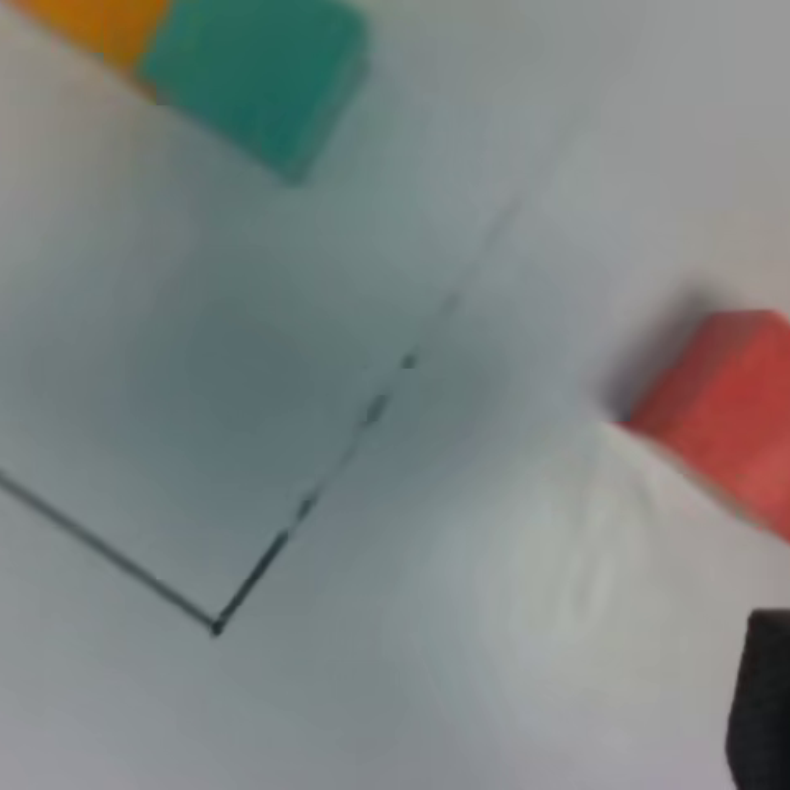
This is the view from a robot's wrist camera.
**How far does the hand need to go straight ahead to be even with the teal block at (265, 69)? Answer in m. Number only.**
0.149

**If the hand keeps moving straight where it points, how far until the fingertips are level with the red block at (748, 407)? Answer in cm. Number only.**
11.1

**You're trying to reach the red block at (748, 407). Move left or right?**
right

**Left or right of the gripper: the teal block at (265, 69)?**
left

